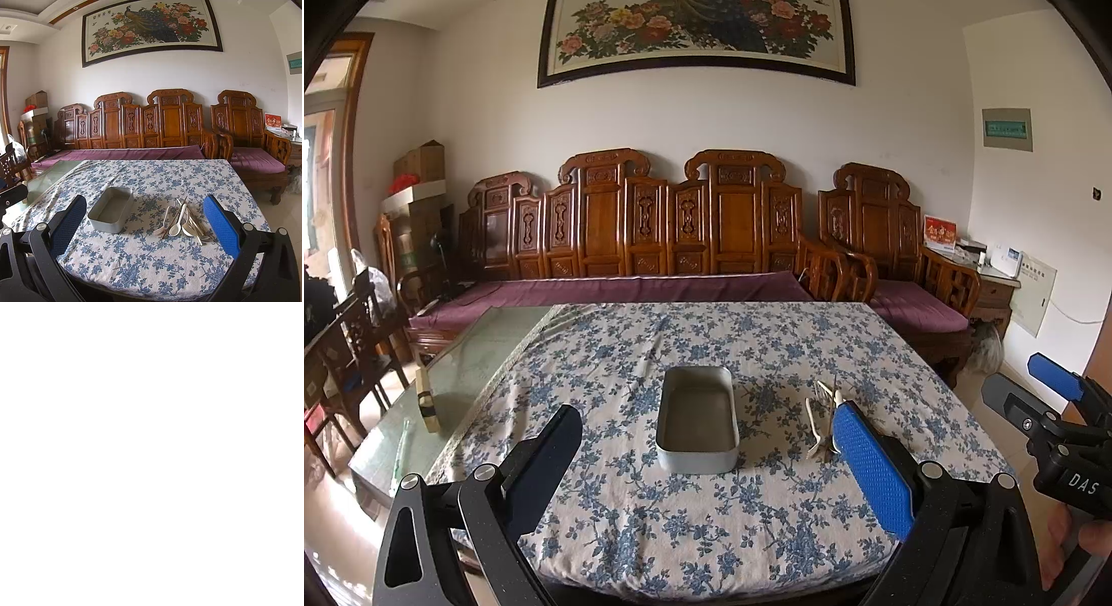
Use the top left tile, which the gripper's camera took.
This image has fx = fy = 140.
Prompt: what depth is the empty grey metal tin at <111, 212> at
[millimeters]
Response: 504 mm

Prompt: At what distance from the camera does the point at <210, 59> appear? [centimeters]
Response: 131 cm

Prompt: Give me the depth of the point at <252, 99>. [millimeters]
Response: 1296 mm

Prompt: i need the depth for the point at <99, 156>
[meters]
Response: 1.45 m

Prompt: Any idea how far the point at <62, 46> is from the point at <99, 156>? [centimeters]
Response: 192 cm

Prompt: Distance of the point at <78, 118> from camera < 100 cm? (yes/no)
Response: No

